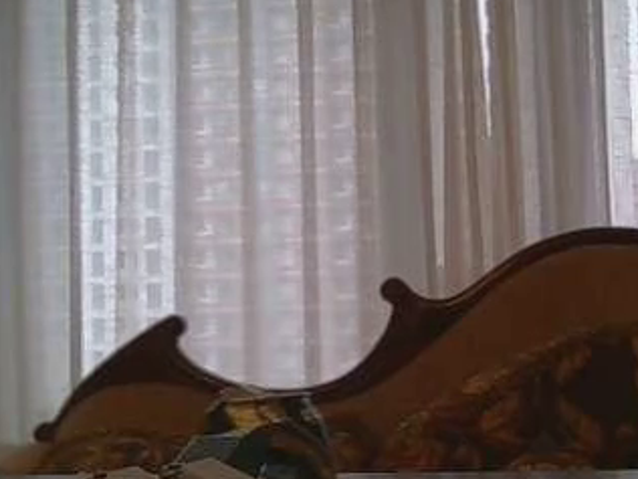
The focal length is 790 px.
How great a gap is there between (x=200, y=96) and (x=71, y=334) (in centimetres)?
87.3

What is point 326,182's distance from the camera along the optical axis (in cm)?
253.9

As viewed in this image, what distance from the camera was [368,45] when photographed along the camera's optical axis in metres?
2.545

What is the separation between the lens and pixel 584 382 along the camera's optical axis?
5.004 ft

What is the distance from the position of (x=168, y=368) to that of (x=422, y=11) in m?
1.372

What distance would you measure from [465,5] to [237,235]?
1.039 m

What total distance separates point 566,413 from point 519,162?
43.54 inches

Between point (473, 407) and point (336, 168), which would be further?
point (336, 168)

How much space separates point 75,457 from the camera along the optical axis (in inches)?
67.69

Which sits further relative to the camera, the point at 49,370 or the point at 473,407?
the point at 49,370

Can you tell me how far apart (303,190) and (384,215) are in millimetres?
270

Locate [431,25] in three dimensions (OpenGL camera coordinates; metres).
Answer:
(0.363, 0.685, -2.520)

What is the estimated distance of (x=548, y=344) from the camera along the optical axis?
63.13 inches

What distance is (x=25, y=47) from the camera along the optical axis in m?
2.757

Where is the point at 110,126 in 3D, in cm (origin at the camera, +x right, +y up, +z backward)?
(-66.7, 36.6, -267.7)

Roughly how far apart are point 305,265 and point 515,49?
3.159 ft

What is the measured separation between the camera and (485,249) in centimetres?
244.0

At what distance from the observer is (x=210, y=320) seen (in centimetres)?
257.7

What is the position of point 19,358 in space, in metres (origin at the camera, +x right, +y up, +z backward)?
(-0.961, -0.389, -2.689)

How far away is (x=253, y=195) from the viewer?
2.577m
